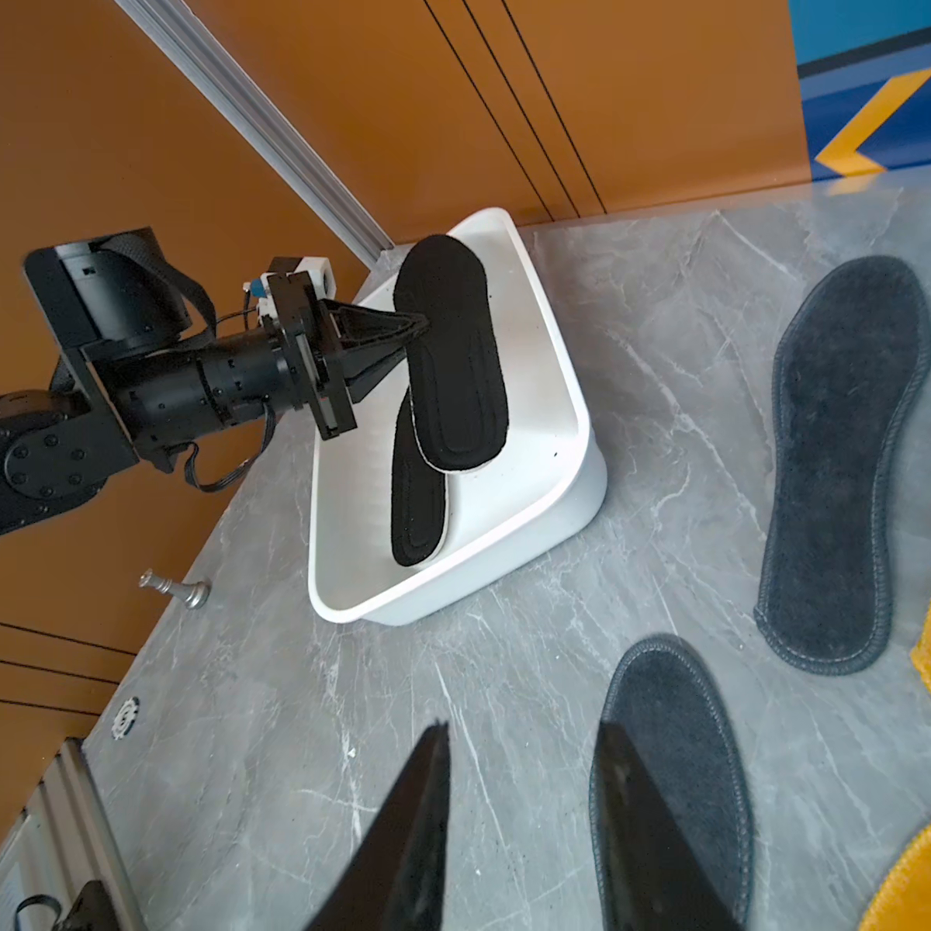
For a person standing opposite the camera and facing it, which side of the dark grey felt insole at pixel x=681, y=766 is the flat black foot-shaped insole at pixel x=449, y=354 on from their point of view, right or left?
right

To move the view from the flat black foot-shaped insole at pixel x=449, y=354 over to the dark grey felt insole at pixel x=681, y=766, should the camera pan right or left?
right

